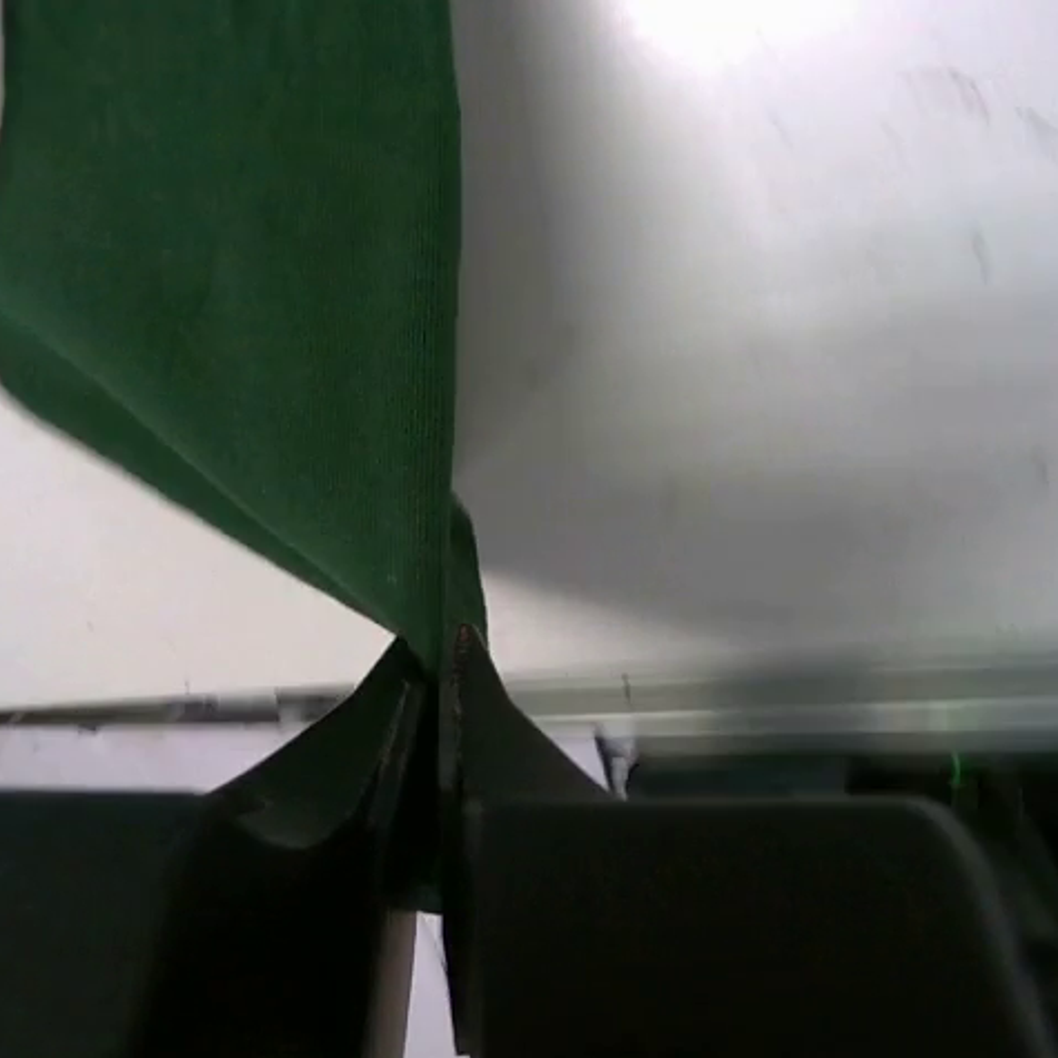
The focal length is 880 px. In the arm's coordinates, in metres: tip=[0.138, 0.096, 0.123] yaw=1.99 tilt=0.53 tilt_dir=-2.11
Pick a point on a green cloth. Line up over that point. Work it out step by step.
Green cloth: pixel (257, 268)
Spot straight below the gripper: (589, 436)
Gap right in the image: about -0.086 m
Gap up in the image: about 0.045 m
Image right, in the arm's axes = (cos(yaw), sin(yaw)) = (cos(1.99), sin(1.99)) = (-0.407, 0.913)
Image up, in the arm's axes = (-sin(yaw), cos(yaw)) = (-0.913, -0.407)
Move = gap right * image right + gap up * image up = -0.086 * (-0.407, 0.913) + 0.045 * (-0.913, -0.407) = (-0.006, -0.097) m
Goal = tip + move = (0.138, 0.096) + (-0.006, -0.097) = (0.132, -0.001) m
Distance to move = sqrt((-0.006)^2 + (-0.097)^2) = 0.097 m
Already lined up (within 0.02 m)? 0.097 >= 0.02, so no
